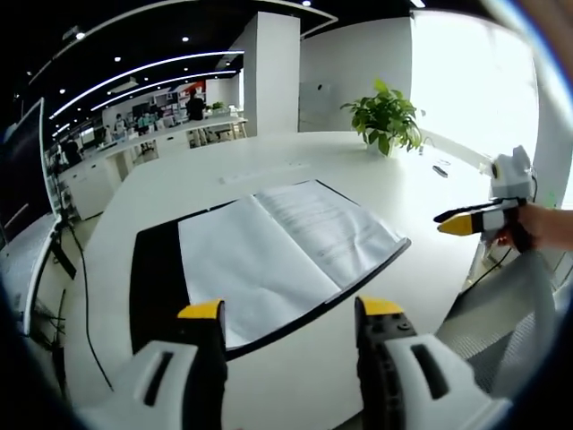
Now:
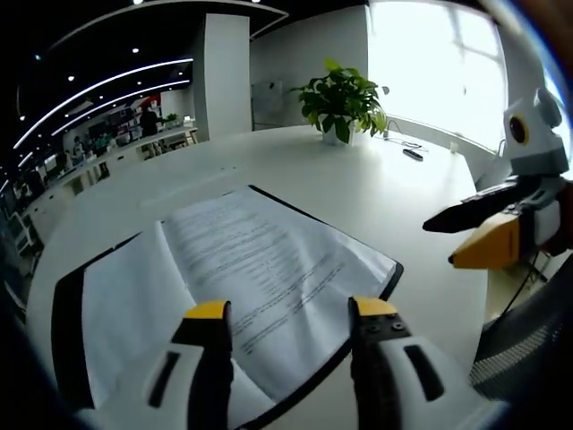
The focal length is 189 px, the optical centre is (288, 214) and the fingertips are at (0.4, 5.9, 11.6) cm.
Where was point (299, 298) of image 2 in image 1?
[353, 244]
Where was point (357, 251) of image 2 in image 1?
[385, 225]
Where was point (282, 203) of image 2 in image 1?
[339, 194]
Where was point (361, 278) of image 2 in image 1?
[385, 239]
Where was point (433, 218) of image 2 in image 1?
[440, 215]
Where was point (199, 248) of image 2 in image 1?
[290, 214]
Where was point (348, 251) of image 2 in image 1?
[380, 225]
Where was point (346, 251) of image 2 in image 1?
[379, 225]
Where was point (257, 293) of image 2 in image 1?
[330, 238]
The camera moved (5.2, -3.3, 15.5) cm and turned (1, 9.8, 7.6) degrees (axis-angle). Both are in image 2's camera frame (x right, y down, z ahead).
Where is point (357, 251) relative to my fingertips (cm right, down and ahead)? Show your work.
Match in image 1: (385, 225)
Lens distortion: small
Without the rotation = (385, 225) rotated by (-1, -9.8, -7.6) degrees = (348, 217)
Parallax in y = 217 - 251 = -34 px
Pixels from centre = 217 - 214 = 3 px
Depth = (focal length · move down - pixels from centre · move ahead) / parallax = (189 · (-3.3) - 3 · 15.5) / (-34) = (-623.7 - 46.5) / (-34) = -670.2 / (-34) = 19.7 cm
Right of the camera ≈ 7.6 cm
Down from the camera ≈ 4.1 cm
From the fingertips = (right, down, depth) - fingertips = (7.6, 4.1, 19.7) - (0.4, 5.9, 11.6) = (7.2, -1.8, 8.1) cm
Between the fingers? no
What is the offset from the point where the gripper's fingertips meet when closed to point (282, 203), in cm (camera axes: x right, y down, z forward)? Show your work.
Match in image 1: (339, 194)
Lens distortion: too large to triangulate
Estimated depth ≈ 32.1 cm
Right of the camera = (x - centre x) · depth / focal length = (282 - 288) · 32.1 / 189 = -1.0 cm
Down from the camera = (y - centre y) · depth / focal length = (203 - 214) · 32.1 / 189 = -1.9 cm
From the fingertips = (right, down, depth) - fingertips = (-1.0, -1.9, 32.1) - (0.4, 5.9, 11.6) = (-1.4, -7.8, 20.5) cm
Between the fingers? no
